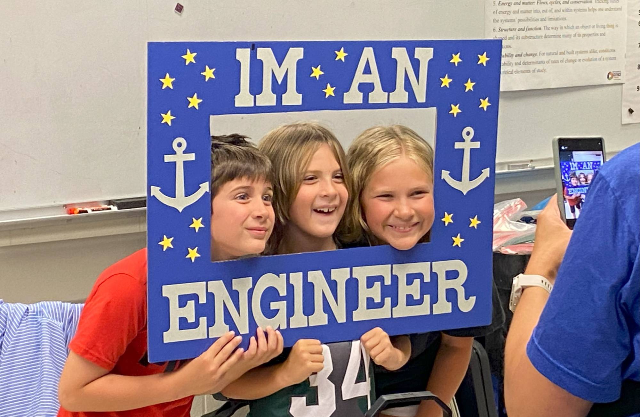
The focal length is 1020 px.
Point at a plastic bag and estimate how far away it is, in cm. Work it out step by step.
Position in the image: (512, 228)
Edge pixels: (510, 200), (515, 253)
Size in the image = √((515 - 510)² + (253 - 200)²) = 53 px
Real size ≈ 15.3 cm
Depth = focal length · real size / size in the image = 1020 · 15.3 / 53 = 294.5 cm
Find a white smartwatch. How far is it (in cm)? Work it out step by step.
Position in the image: (525, 283)
Edge pixels: (508, 299), (544, 277)
Size in the image = √((544 - 508)² + (299 - 277)²) = 42 px
Real size ≈ 6.3 cm
Depth = focal length · real size / size in the image = 1020 · 6.3 / 42 = 153.0 cm
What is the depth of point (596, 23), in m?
3.238
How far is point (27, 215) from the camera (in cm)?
249.2
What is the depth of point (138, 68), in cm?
255.6
